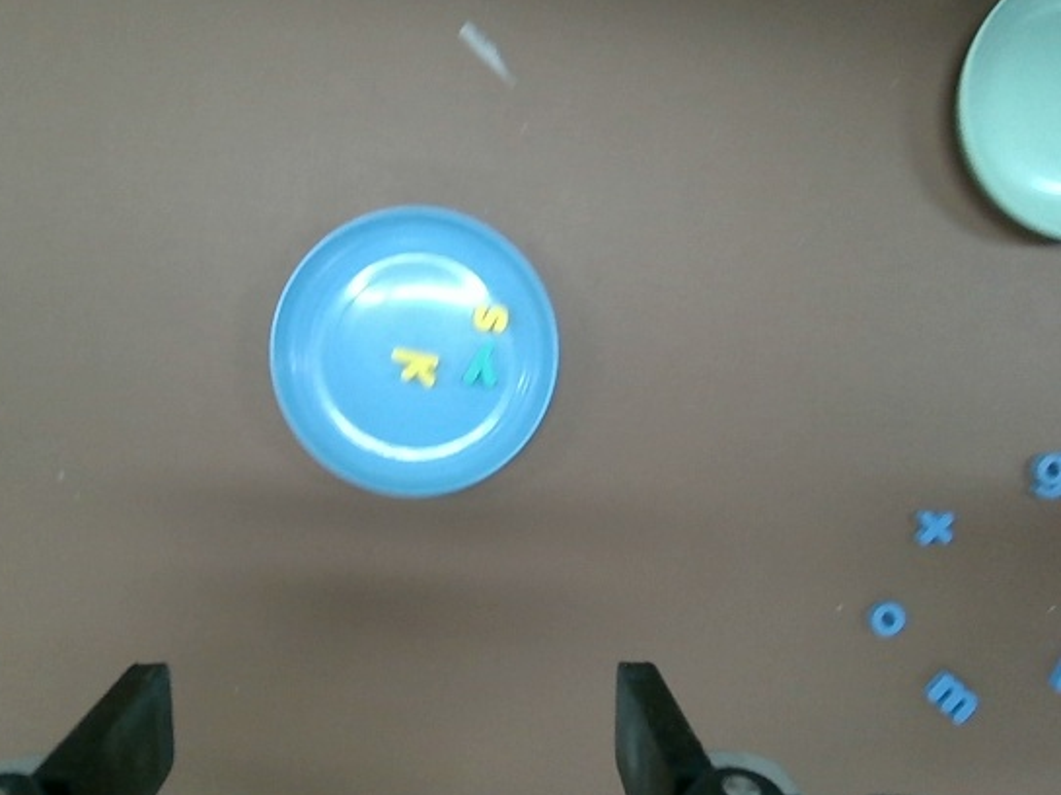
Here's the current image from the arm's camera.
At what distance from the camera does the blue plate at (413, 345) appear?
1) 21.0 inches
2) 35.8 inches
1) 21.0 inches
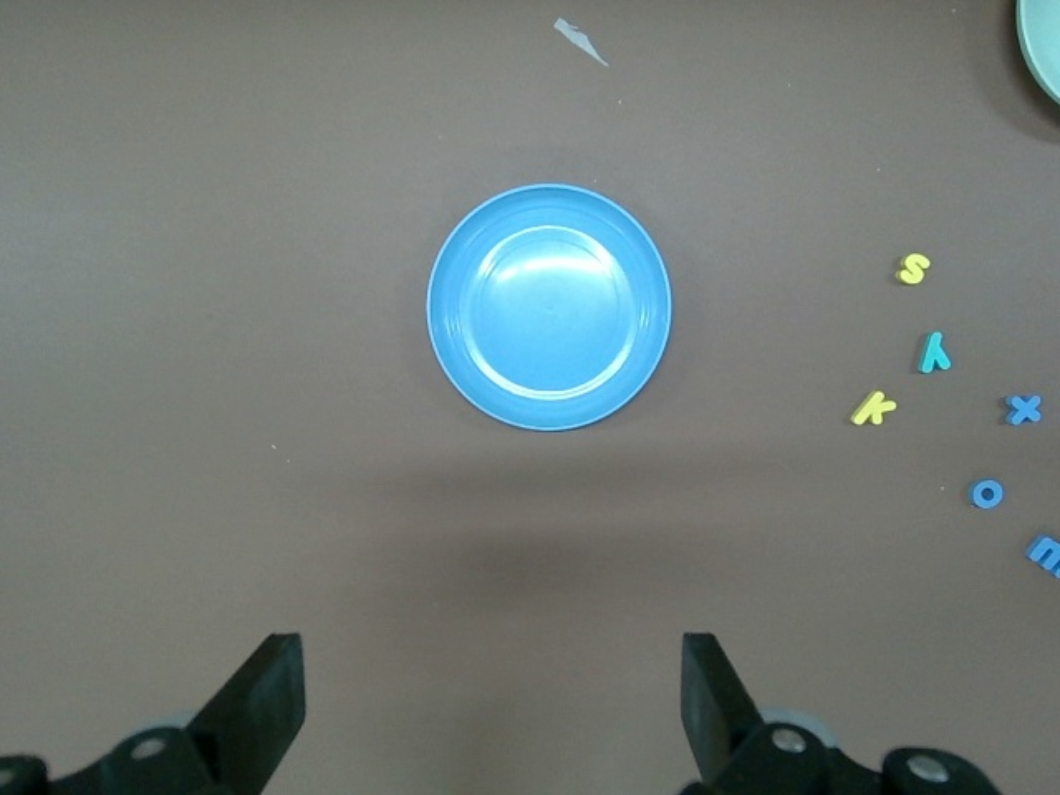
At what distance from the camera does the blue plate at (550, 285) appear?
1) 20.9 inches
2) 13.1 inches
1) 20.9 inches
